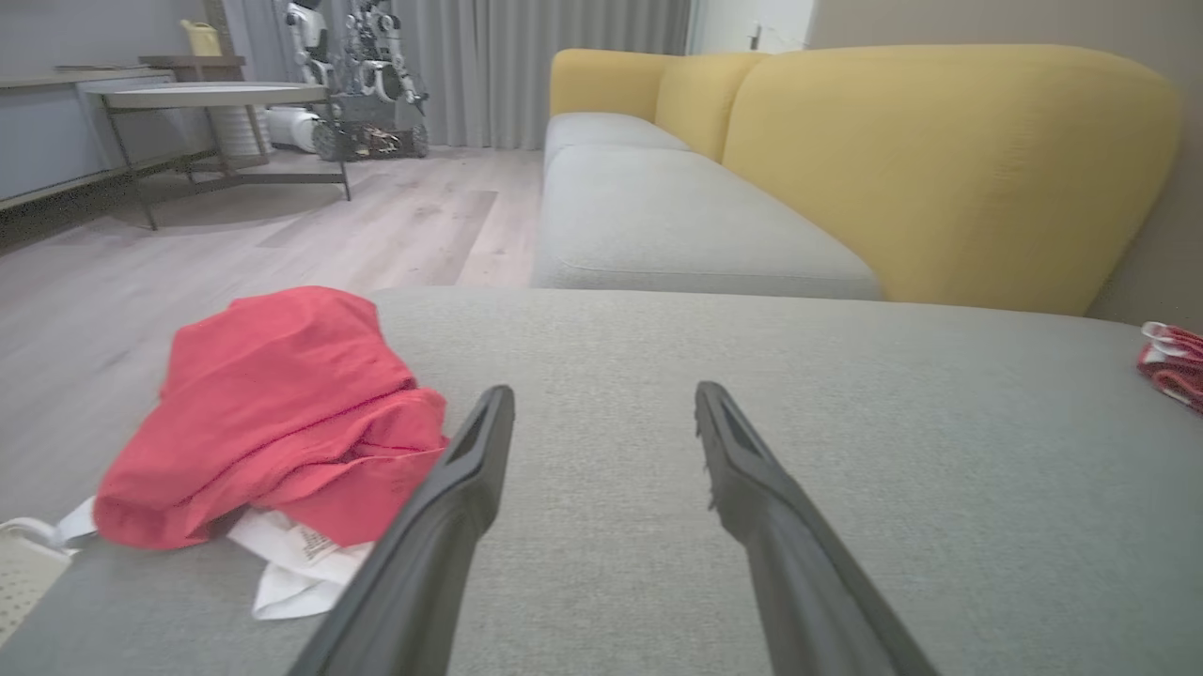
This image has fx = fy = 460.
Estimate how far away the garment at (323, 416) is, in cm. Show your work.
Real span ≈ 15.2 cm
Endpoints: (146, 419), (443, 415)
Apparent span = √((443 − 146)² + (419 − 415)²) = 297 px
Distance = focal length × real span ÷ apparent span = 460 × 15.2 ÷ 297 = 23.5 cm
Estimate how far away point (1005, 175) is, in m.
0.602
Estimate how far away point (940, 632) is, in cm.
21.5
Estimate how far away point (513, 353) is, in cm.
38.5
